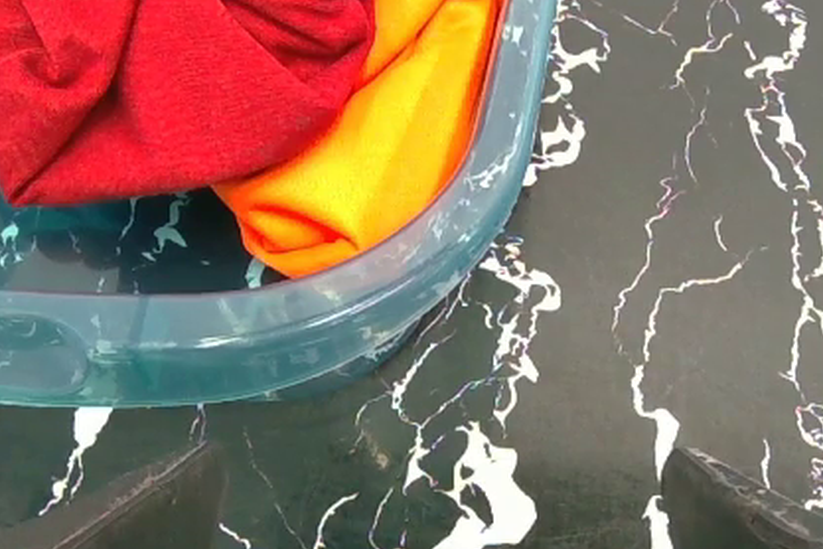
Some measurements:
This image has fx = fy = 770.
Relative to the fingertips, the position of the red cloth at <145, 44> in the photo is higher.
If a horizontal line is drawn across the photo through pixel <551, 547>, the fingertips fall above it.
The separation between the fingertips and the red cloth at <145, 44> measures 14.5 cm.
